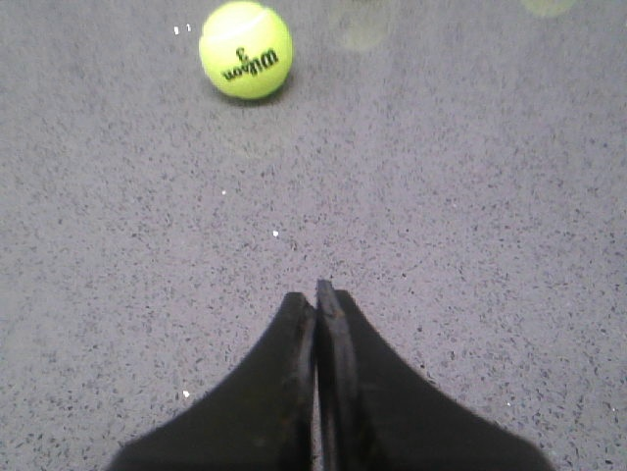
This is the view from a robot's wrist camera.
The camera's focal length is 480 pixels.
- How far does point (157, 357) lie from the point of view of this shot? In centimeters, please.
= 24.3
- So how far is point (157, 357) from point (182, 190)? In centimeters, please.
= 11.2
- Need the farther of point (401, 250) and point (367, 84) from the camera.
= point (367, 84)
- Point (182, 190) and point (239, 107): which of them is farther from the lens?
= point (239, 107)
- Tell me how far into the scene point (52, 206) sits, measured from the camera. In centimeters, please.
= 30.6
- If I'm looking through this camera, how far away is point (255, 231)? In centimeters, please.
= 29.2
- Give the 3D distance separating point (255, 231) and point (401, 250). In centimeters, please.
= 8.8
